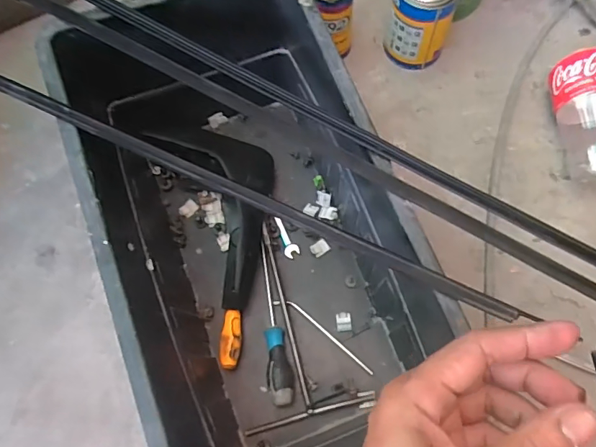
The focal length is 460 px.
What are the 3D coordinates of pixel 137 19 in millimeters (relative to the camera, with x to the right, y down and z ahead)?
(-177, -224, 568)

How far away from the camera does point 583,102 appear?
709 mm

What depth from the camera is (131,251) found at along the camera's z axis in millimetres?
529

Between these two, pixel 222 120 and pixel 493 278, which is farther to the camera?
pixel 222 120

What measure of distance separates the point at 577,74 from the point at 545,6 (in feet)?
0.705

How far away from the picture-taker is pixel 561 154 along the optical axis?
754 mm

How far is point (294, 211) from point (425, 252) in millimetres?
139

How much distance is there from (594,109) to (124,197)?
2.266 ft

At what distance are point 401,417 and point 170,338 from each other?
0.393 meters

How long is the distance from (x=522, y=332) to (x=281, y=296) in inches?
19.25

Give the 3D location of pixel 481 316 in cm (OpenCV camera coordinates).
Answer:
(18.0, 9.1, 42.7)

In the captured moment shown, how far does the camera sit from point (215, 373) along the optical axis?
2.039ft

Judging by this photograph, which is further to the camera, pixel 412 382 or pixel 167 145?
pixel 167 145

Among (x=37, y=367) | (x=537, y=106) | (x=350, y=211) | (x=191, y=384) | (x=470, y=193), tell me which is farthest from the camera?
(x=537, y=106)

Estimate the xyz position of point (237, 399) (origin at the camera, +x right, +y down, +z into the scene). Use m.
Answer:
(-0.085, 0.250, 0.633)

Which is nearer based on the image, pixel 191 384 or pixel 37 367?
pixel 191 384

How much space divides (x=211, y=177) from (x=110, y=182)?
0.138m

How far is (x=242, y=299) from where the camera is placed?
663 mm

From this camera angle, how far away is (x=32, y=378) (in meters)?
0.688

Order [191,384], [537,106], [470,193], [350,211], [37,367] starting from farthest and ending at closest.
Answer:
1. [537,106]
2. [37,367]
3. [350,211]
4. [191,384]
5. [470,193]

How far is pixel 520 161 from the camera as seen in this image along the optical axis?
0.760 metres

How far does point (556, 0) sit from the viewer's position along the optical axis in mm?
857

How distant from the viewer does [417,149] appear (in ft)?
2.597
